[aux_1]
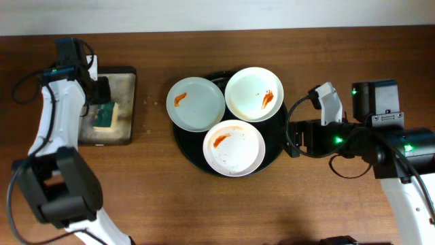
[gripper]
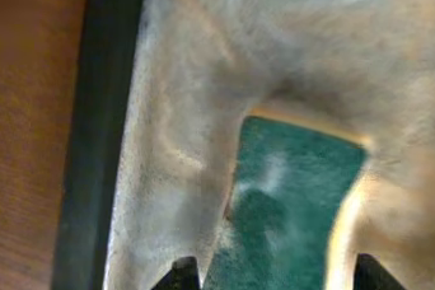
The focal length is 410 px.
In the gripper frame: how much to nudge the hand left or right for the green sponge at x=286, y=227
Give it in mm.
Approximately 4 mm to the right.
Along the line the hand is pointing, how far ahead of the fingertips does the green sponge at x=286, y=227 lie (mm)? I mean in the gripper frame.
68 mm forward.
